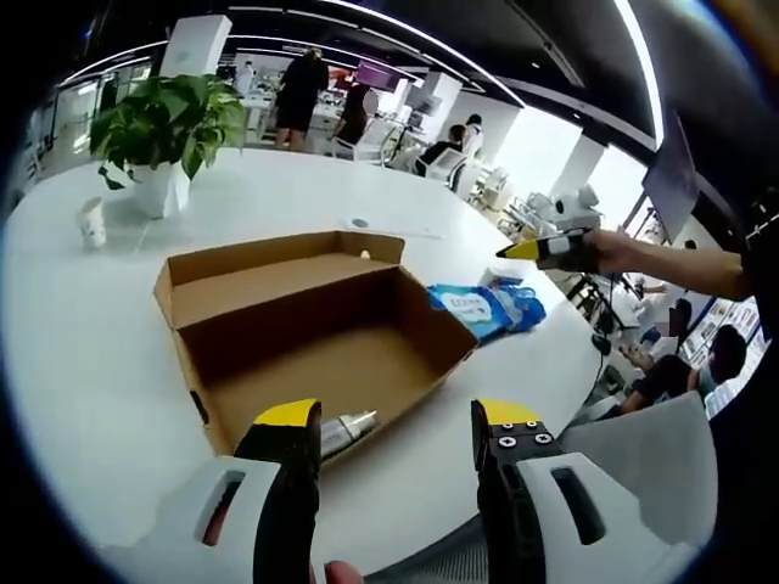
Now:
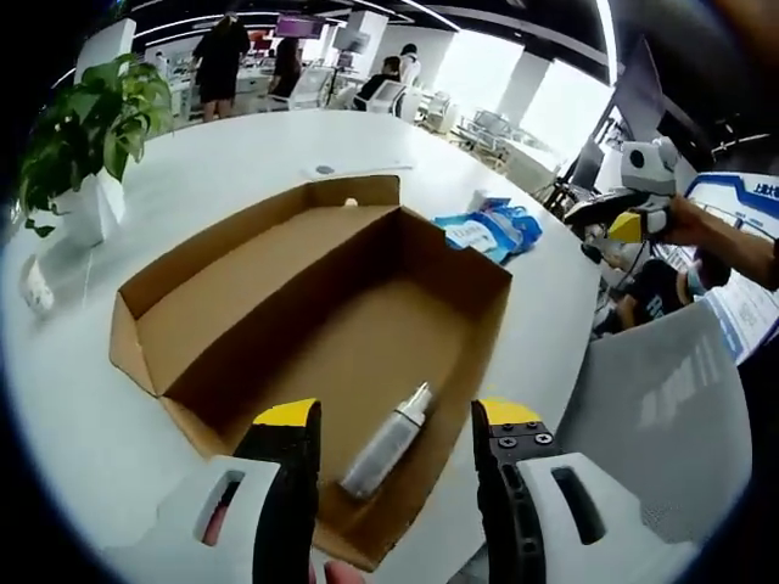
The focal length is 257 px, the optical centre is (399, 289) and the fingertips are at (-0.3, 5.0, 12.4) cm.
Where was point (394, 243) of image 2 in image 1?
[389, 296]
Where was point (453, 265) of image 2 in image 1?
[432, 324]
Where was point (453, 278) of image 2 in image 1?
[430, 335]
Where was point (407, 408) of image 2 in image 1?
[351, 423]
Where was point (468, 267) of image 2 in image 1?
[442, 327]
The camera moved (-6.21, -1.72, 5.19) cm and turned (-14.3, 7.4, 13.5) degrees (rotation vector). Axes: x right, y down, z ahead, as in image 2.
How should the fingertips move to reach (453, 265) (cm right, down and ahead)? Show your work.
Match in image 1: (432, 324)
Lens distortion: small
Without the rotation = (432, 324) rotated by (14.3, -7.4, -13.5) degrees = (398, 255)
Shift in x = 398 - 453 = -55 px
Pixels from centre = 398 - 399 = -1 px
Depth = (focal length * move right - pixels from centre * move ahead) / shift = (257 * (-6.21) - (-1) * 5.19) / (-55) = (-1595.97 - (-5.19)) / (-55) = -1590.78 / (-55) = 28.9 cm
Right of the camera = (x - centre x) * depth / focal length = (453 - 399) * 28.9 / 257 = 6.1 cm
Down from the camera = (y - centre y) * depth / focal length = (265 - 289) * 28.9 / 257 = -2.7 cm
From the fingertips = (right, down, depth) - fingertips = (6.1, -2.7, 28.9) - (-0.3, 5.0, 12.4) = (6.4, -7.7, 16.5) cm
Between the fingers? no
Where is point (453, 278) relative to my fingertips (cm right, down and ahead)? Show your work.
Match in image 1: (430, 335)
Lens distortion: small
Without the rotation = (430, 335) rotated by (14.3, -7.4, -13.5) degrees = (399, 266)
Shift in x = 399 - 453 = -54 px
Pixels from centre = 399 - 399 = 0 px
Depth = (focal length * move right - pixels from centre * move ahead) / shift = (257 * (-6.21) - 0 * 5.19) / (-54) = (-1595.97 - 0) / (-54) = -1595.97 / (-54) = 29.6 cm
Right of the camera = (x - centre x) * depth / focal length = (453 - 399) * 29.6 / 257 = 6.2 cm
Down from the camera = (y - centre y) * depth / focal length = (278 - 289) * 29.6 / 257 = -1.3 cm
From the fingertips = (right, down, depth) - fingertips = (6.2, -1.3, 29.6) - (-0.3, 5.0, 12.4) = (6.5, -6.3, 17.2) cm
Between the fingers? no
